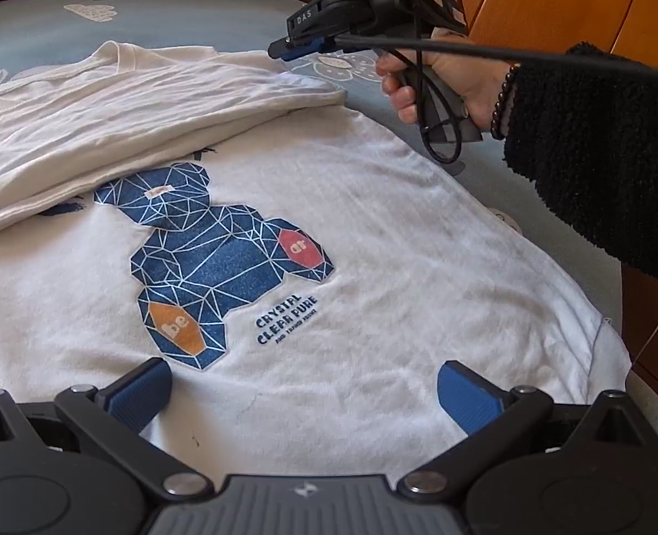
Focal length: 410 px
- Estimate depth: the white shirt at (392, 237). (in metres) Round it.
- Roughly 0.26 metres.
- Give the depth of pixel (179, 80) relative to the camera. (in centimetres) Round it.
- 31 centimetres.
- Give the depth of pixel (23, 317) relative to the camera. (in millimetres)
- Its depth is about 132 millimetres.
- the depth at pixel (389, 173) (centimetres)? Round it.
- 31 centimetres.
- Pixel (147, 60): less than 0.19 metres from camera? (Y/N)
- N
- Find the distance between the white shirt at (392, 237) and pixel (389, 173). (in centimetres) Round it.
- That's roughly 8 centimetres.
